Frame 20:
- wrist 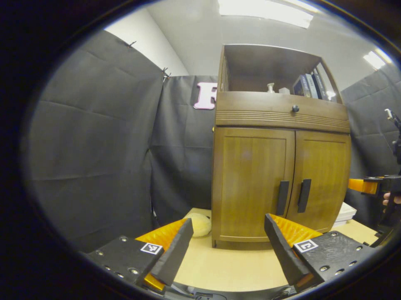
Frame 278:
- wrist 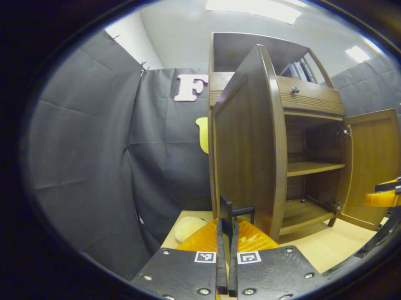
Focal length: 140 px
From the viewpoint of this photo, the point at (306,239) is 28.4cm away.
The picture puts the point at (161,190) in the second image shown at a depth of 86.5cm.
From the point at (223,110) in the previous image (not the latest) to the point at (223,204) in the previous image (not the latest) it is 32.2cm.
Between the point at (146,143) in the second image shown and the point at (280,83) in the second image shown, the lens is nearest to the point at (280,83) in the second image shown.
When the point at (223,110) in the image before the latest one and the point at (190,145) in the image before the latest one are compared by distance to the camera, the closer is the point at (223,110) in the image before the latest one.
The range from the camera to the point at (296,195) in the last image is 60.7cm.
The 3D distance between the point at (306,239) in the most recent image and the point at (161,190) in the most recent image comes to 90.0cm.
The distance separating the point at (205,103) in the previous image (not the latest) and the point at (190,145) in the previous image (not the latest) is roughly 37.9cm.
